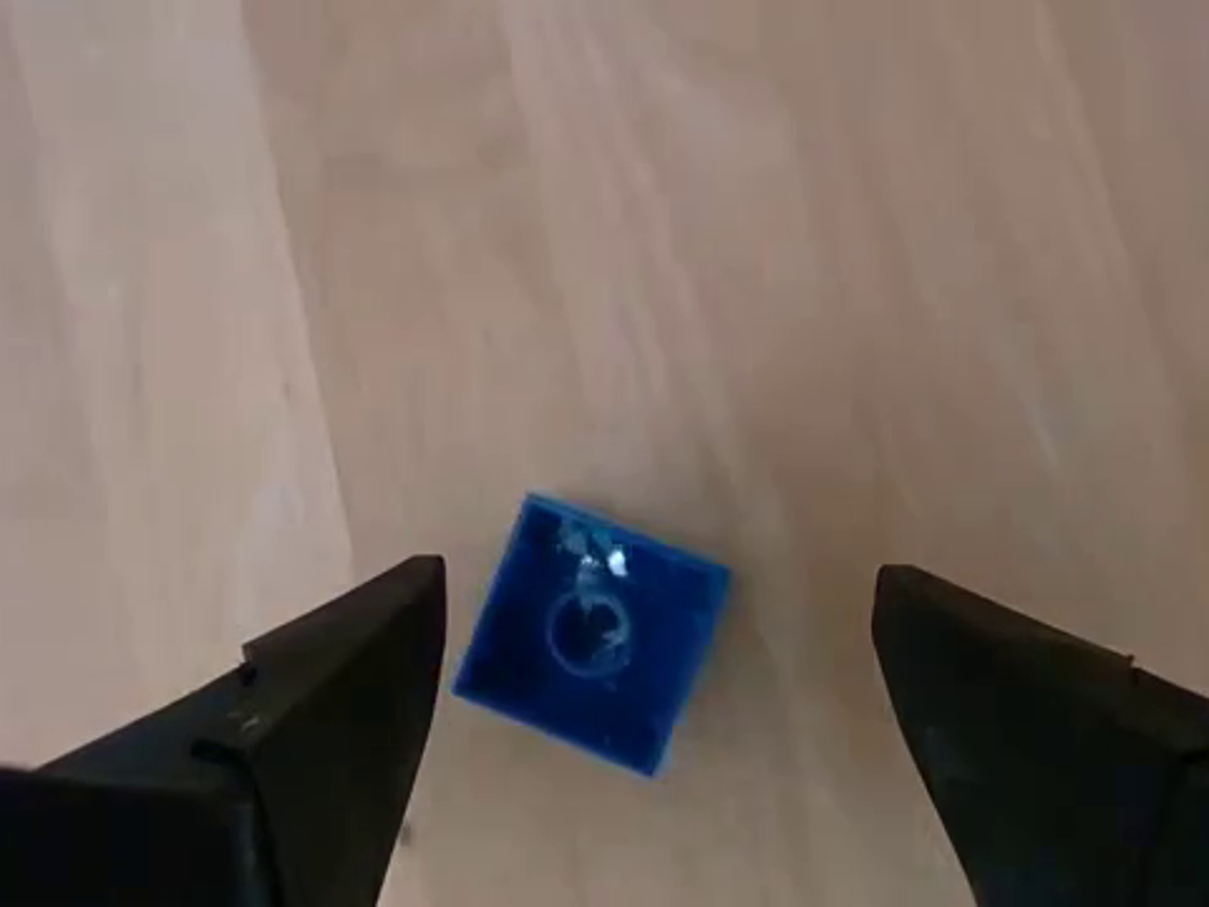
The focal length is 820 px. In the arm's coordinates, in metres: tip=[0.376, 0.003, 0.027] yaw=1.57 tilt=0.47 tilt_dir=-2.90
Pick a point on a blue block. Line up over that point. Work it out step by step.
Blue block: pixel (600, 613)
Where the gripper would land: (678, 595)
Offset right in the picture ≈ -0.012 m
Offset up in the picture ≈ -0.003 m
Picture right, in the arm's axes = (cos(yaw), sin(yaw)) = (cos(1.57), sin(1.57)) = (0.001, 1.000)
Picture up, in the arm's axes = (-sin(yaw), cos(yaw)) = (-1.000, 0.001)
Move = offset right × picture right + offset up × picture up = -0.012 × (0.001, 1.000) + (-0.003) × (-1.000, 0.001) = (0.003, -0.012) m
Goal = tip + move = (0.376, 0.003) + (0.003, -0.012) = (0.379, -0.009) m
Length of the move = √(0.003² + (-0.012)²) = 0.012 m
Already lined up (within 0.02 m)? 0.012 < 0.02, so yes
